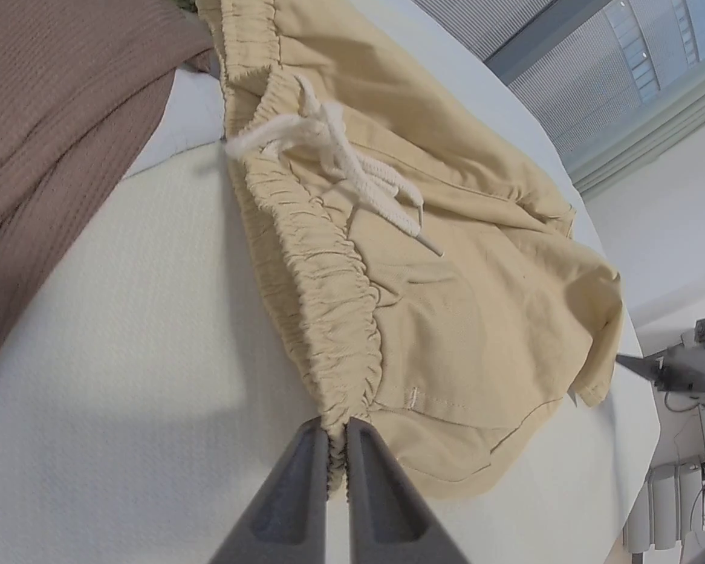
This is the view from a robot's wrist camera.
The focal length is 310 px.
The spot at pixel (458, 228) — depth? About 22.8 centimetres from the camera.
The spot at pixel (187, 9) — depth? About 15.9 centimetres from the camera.
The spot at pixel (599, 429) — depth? About 32.7 centimetres from the camera.
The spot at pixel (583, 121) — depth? About 138.6 centimetres from the camera.
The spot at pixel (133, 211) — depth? About 9.4 centimetres from the camera.
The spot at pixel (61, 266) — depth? About 7.3 centimetres from the camera.
